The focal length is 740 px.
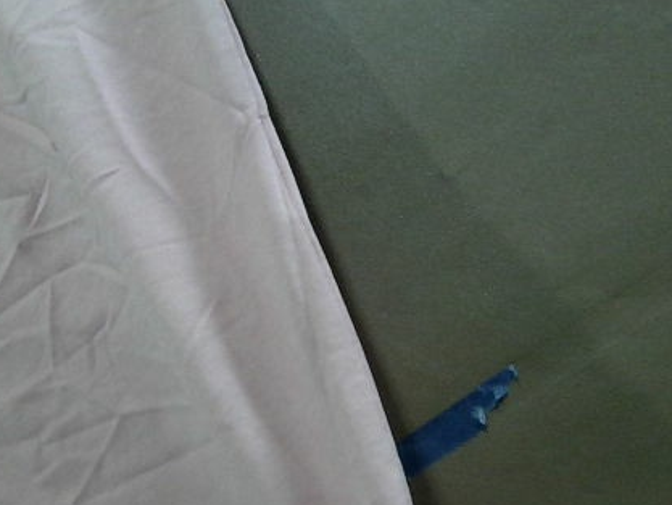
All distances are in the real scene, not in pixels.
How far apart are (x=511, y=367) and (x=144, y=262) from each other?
0.381 feet

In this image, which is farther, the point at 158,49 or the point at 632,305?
the point at 158,49

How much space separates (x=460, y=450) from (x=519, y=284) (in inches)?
1.87

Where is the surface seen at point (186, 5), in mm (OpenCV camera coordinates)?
(-48, -79, 245)

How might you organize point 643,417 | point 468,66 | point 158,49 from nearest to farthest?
point 643,417 < point 468,66 < point 158,49

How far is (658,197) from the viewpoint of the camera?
19.3cm

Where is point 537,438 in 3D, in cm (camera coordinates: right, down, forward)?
(5.3, 4.9, 19.3)

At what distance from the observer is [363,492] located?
0.183 metres

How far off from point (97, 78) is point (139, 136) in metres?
0.026

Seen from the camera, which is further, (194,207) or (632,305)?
(194,207)

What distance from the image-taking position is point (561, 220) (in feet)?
0.654

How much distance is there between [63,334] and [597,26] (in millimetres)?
184

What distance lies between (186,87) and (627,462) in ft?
0.558

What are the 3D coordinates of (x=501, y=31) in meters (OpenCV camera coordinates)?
(0.047, -0.063, 0.212)

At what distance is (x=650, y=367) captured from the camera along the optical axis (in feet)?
0.615

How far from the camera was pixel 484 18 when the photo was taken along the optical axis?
0.703ft

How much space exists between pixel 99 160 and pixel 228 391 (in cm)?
8.9

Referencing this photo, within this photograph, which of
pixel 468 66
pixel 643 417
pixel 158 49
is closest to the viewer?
pixel 643 417

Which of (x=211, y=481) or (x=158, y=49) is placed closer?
(x=211, y=481)

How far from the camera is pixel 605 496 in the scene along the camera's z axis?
0.611 ft

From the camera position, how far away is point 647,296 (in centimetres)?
19.0

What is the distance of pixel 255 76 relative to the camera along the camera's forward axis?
0.770ft

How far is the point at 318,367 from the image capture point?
0.660 ft
